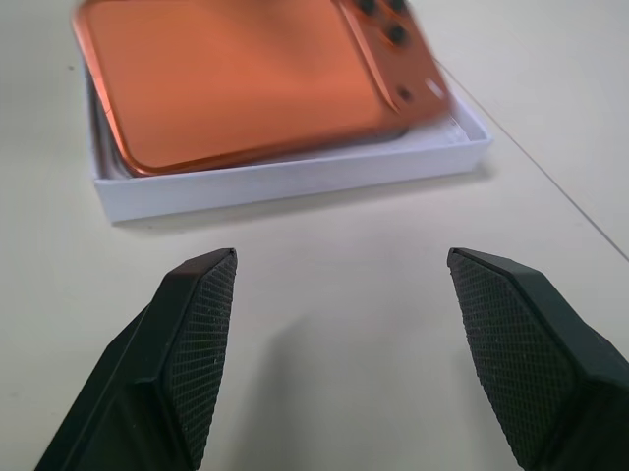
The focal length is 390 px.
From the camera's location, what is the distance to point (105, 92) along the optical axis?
0.150m

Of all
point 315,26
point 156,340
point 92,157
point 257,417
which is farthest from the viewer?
point 315,26

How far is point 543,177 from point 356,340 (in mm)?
163

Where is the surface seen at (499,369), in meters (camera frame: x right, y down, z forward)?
(0.038, 0.027, 0.076)

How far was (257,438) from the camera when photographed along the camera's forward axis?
108 mm

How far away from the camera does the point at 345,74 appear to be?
0.194 m

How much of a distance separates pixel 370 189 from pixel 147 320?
0.450ft

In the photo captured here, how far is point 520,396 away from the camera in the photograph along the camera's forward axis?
69 mm

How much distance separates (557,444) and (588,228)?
179mm

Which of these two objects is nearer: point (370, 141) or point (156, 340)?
point (156, 340)

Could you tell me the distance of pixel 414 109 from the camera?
0.668ft

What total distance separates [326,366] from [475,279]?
0.190 ft

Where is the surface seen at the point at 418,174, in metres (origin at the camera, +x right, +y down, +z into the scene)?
(0.055, -0.031, 0.196)

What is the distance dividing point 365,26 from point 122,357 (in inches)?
8.09

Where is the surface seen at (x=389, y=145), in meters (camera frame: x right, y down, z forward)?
(0.043, -0.048, 0.206)

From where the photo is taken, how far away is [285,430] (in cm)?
11.1

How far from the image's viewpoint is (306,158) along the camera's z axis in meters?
0.183

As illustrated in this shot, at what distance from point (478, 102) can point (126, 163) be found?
21.8 centimetres

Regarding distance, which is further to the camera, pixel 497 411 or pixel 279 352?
pixel 279 352

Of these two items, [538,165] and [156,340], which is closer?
[156,340]

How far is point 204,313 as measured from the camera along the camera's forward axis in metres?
0.075

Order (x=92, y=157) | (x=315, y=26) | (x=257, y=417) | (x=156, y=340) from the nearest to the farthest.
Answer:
(x=156, y=340)
(x=257, y=417)
(x=92, y=157)
(x=315, y=26)

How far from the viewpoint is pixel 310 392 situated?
0.389ft
